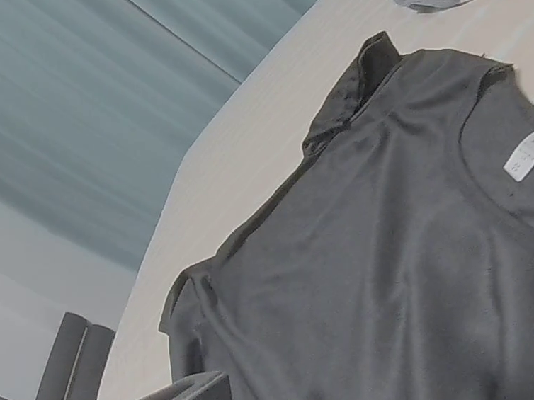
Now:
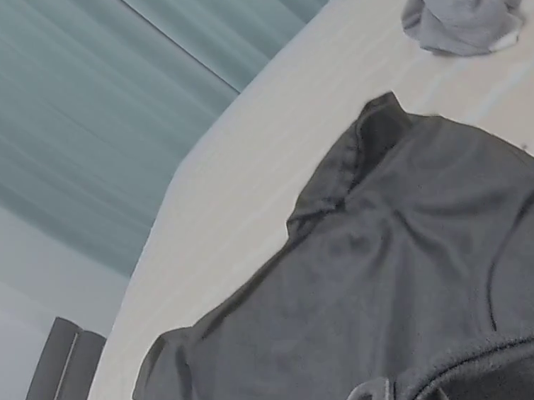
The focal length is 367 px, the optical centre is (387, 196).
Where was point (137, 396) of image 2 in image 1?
[163, 327]
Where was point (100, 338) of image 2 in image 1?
[109, 329]
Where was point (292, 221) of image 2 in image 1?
[306, 143]
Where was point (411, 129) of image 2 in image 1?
[401, 60]
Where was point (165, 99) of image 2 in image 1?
[169, 92]
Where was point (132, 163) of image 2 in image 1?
[137, 156]
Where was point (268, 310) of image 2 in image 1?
[287, 215]
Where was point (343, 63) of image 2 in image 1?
[342, 35]
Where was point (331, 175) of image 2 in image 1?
[339, 103]
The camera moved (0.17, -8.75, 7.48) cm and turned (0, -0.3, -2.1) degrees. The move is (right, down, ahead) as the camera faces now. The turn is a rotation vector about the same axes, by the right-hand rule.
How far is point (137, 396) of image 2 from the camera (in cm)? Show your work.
Same point in image 1: (163, 327)
Lens distortion: too large to triangulate
Depth ≈ 38.9 cm
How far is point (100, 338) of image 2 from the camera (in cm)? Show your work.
Same point in image 1: (109, 329)
Lens distortion: too large to triangulate
Depth ≈ 179.5 cm
